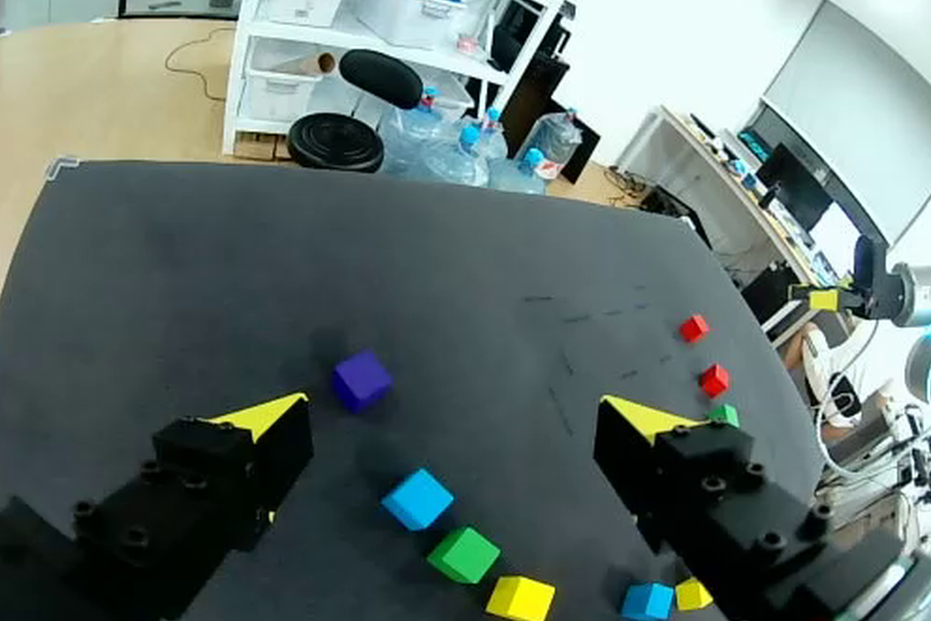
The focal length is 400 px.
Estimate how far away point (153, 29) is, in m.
1.924
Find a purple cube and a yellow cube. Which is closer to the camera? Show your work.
Purple cube: at (362, 379), depth ~ 25.7 cm
Yellow cube: at (516, 591), depth ~ 18.7 cm
Comparison: 18.7 < 25.7
Closer to the camera: yellow cube
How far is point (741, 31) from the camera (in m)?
2.041
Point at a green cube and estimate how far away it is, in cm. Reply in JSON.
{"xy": [465, 554], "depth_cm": 19.7}
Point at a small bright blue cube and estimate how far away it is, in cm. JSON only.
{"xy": [420, 501], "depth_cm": 21.2}
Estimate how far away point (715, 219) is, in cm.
283.4
